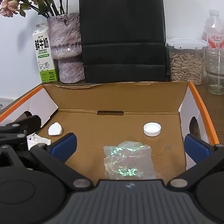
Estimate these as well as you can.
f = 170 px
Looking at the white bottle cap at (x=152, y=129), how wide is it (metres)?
0.031 metres

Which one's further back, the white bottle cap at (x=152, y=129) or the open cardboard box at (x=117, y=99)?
The open cardboard box

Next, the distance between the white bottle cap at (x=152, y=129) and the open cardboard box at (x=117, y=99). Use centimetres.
10.1 centimetres

